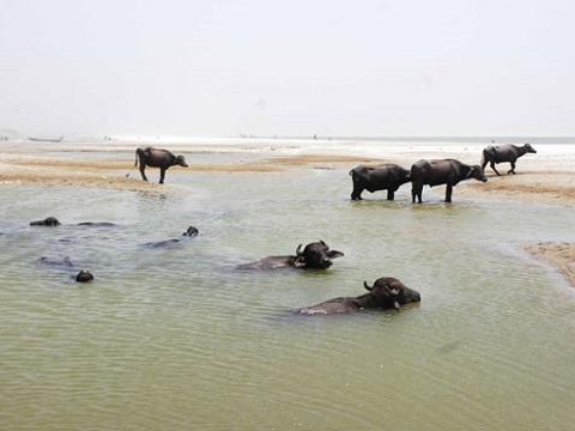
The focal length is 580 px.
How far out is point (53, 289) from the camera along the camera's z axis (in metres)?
10.4

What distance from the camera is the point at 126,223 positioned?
19.0 meters

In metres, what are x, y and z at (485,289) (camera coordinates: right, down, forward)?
(3.77, 1.40, 11.08)

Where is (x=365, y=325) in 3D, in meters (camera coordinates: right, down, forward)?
(1.21, 1.69, 8.90)

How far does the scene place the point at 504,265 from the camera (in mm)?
13114

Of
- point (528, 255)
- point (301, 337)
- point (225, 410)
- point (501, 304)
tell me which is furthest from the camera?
point (528, 255)

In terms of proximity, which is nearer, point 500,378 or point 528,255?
point 500,378

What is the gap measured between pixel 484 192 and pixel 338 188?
7706mm

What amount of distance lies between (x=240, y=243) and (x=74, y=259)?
14.6 feet

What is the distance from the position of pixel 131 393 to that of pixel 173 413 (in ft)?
2.25

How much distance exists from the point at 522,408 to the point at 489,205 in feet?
66.3

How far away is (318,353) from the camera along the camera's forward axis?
7.58 metres

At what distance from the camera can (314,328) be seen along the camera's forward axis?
8.56 metres

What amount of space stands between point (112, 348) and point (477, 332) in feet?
17.2

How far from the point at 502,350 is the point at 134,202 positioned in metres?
19.5

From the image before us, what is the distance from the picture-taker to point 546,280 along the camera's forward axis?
11796 mm

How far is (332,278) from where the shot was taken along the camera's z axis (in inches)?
471

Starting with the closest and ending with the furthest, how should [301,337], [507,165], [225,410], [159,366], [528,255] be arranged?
[225,410], [159,366], [301,337], [528,255], [507,165]

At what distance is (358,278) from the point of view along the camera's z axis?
39.3ft

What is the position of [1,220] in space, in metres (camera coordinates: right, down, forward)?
(-9.68, 0.18, 19.19)

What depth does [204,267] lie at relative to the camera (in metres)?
12.6

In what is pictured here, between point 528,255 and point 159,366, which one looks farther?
point 528,255
